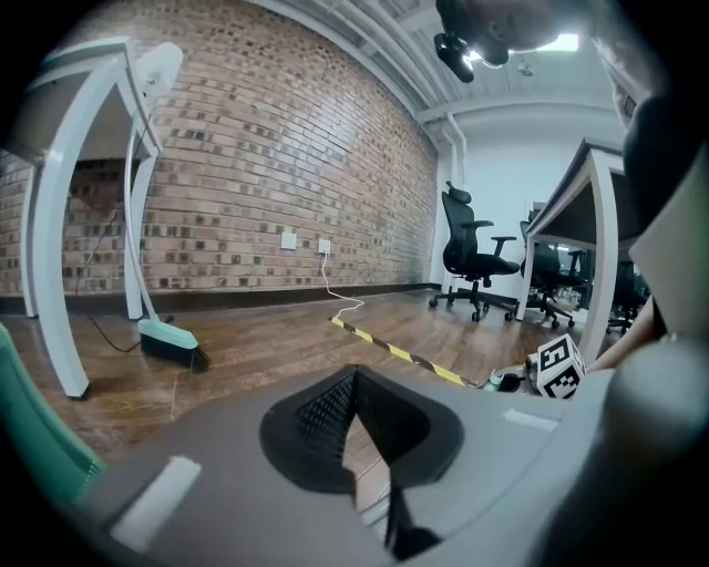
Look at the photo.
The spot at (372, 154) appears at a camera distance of 50 inches.
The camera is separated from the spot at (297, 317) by 32 inches.
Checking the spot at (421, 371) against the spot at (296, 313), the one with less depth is the spot at (421, 371).
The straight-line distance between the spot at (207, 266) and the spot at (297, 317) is 20 inches.
